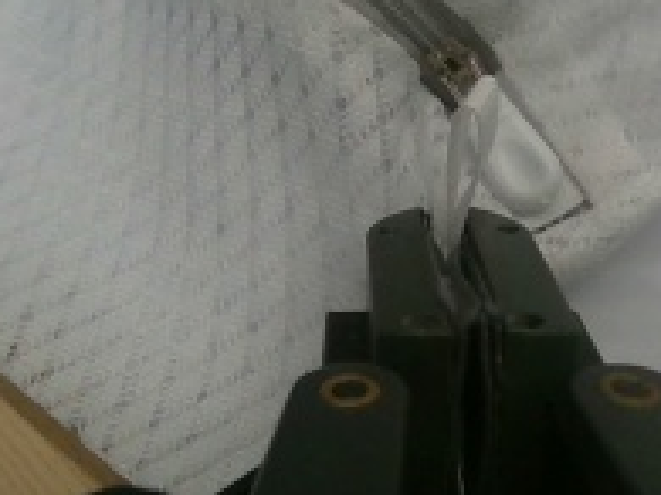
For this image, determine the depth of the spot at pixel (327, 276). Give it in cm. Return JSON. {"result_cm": 13.1}
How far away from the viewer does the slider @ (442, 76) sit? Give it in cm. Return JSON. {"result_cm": 12.7}
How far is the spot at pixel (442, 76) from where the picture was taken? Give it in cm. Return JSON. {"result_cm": 12.7}
